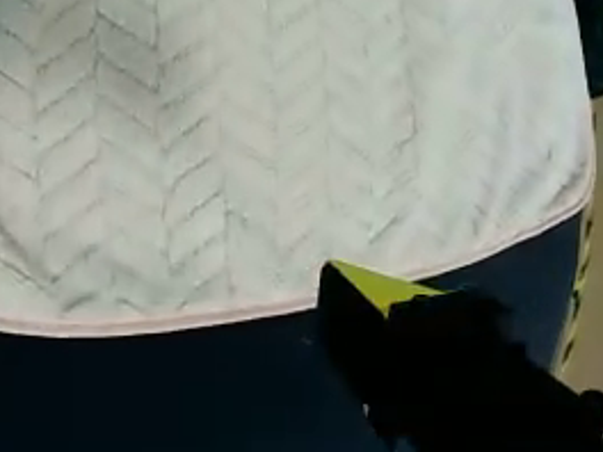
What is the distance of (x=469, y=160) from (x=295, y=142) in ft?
0.365

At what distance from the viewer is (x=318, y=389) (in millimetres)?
244

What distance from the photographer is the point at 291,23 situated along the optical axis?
0.210 m

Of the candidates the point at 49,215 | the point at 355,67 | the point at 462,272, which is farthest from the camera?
the point at 462,272

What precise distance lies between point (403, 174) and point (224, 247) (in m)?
0.099

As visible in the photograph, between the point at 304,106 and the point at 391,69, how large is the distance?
0.055 metres

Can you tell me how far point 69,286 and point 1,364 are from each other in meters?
0.051

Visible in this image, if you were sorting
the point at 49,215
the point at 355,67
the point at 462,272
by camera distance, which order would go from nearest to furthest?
1. the point at 49,215
2. the point at 355,67
3. the point at 462,272

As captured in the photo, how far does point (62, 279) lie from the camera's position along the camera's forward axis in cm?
17.8

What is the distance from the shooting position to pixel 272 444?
0.239 m

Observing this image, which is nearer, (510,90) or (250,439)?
(250,439)

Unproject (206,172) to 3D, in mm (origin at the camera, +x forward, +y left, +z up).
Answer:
(199, 40, 23)

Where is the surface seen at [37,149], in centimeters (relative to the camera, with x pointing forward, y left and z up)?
(16.8, 10.3, 2.8)

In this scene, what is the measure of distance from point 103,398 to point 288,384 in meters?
0.089

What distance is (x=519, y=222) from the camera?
291mm

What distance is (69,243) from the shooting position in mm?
178

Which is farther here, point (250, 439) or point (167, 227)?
point (250, 439)

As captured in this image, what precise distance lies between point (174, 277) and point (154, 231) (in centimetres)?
2.2

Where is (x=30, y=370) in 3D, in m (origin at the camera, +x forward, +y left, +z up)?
(0.181, 0.111, -0.070)

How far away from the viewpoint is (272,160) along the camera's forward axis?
212 mm

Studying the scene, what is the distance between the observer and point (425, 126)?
24.8 centimetres

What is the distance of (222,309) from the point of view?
0.210 metres

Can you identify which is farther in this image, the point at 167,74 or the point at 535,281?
the point at 535,281
